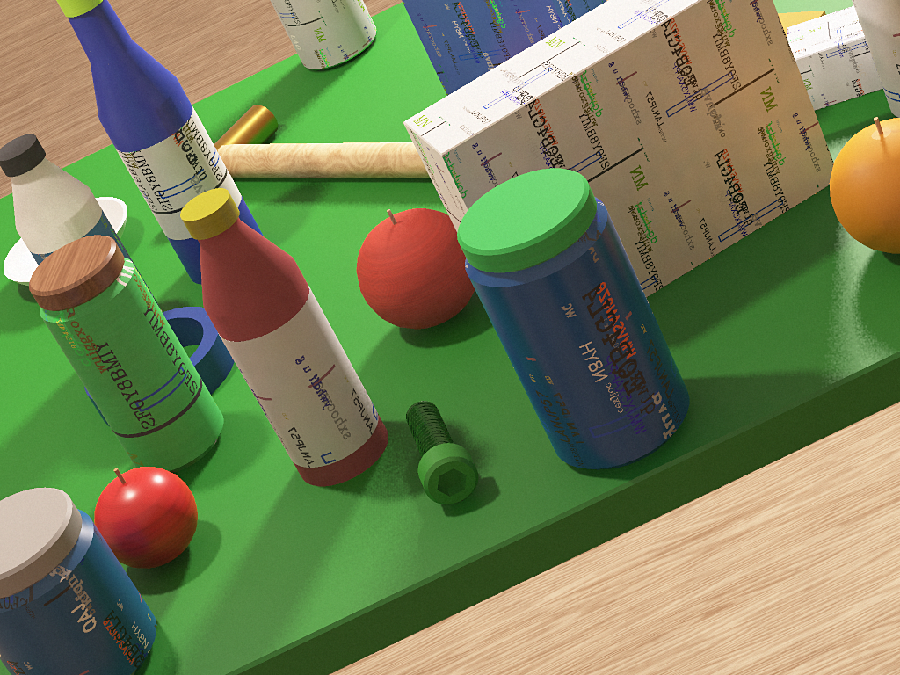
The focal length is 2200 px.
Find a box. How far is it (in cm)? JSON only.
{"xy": [643, 126], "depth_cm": 125.7}
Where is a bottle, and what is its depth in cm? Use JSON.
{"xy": [283, 345], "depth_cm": 122.7}
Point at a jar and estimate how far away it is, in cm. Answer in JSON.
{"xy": [126, 354], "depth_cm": 131.0}
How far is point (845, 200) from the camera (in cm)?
120.6
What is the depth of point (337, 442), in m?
1.264
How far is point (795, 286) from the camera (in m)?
1.250
